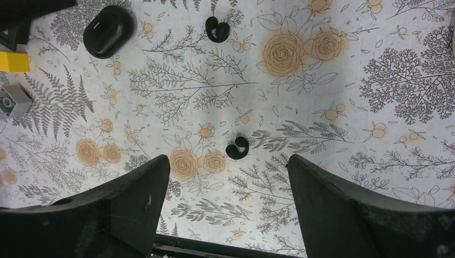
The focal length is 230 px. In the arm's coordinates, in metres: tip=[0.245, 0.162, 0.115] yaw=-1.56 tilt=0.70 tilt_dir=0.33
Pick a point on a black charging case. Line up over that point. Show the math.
Black charging case: at (108, 32)
Spot straight below the gripper: (256, 126)
Offset right in the picture ≈ -0.162 m
Offset up in the picture ≈ 0.103 m
Picture right, in the arm's axes = (cos(yaw), sin(yaw)) = (cos(-1.56), sin(-1.56)) = (0.011, -1.000)
Picture up, in the arm's axes = (-sin(yaw), cos(yaw)) = (1.000, 0.011)
Move = offset right * picture right + offset up * picture up = -0.162 * (0.011, -1.000) + 0.103 * (1.000, 0.011) = (0.101, 0.163) m
Goal = tip + move = (0.245, 0.162) + (0.101, 0.163) = (0.346, 0.325) m
Distance to move = sqrt(0.101^2 + 0.163^2) = 0.192 m
Lined up to begin with (within 0.02 m)? 0.192 >= 0.02, so no
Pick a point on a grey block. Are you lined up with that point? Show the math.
Grey block: at (16, 102)
Spot straight below the gripper: (256, 126)
Offset right in the picture ≈ -0.318 m
Offset up in the picture ≈ 0.025 m
Picture right, in the arm's axes = (cos(yaw), sin(yaw)) = (cos(-1.56), sin(-1.56)) = (0.011, -1.000)
Picture up, in the arm's axes = (-sin(yaw), cos(yaw)) = (1.000, 0.011)
Move = offset right * picture right + offset up * picture up = -0.318 * (0.011, -1.000) + 0.025 * (1.000, 0.011) = (0.022, 0.318) m
Goal = tip + move = (0.245, 0.162) + (0.022, 0.318) = (0.267, 0.480) m
Distance to move = sqrt(0.022^2 + 0.318^2) = 0.319 m
Lined up (within 0.02 m)? 0.319 >= 0.02, so no
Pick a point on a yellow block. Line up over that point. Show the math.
Yellow block: at (13, 60)
Spot straight below the gripper: (256, 126)
Offset right in the picture ≈ -0.313 m
Offset up in the picture ≈ 0.078 m
Picture right, in the arm's axes = (cos(yaw), sin(yaw)) = (cos(-1.56), sin(-1.56)) = (0.011, -1.000)
Picture up, in the arm's axes = (-sin(yaw), cos(yaw)) = (1.000, 0.011)
Move = offset right * picture right + offset up * picture up = -0.313 * (0.011, -1.000) + 0.078 * (1.000, 0.011) = (0.075, 0.314) m
Goal = tip + move = (0.245, 0.162) + (0.075, 0.314) = (0.320, 0.476) m
Distance to move = sqrt(0.075^2 + 0.314^2) = 0.323 m
Lined up to begin with (within 0.02 m)? 0.323 >= 0.02, so no
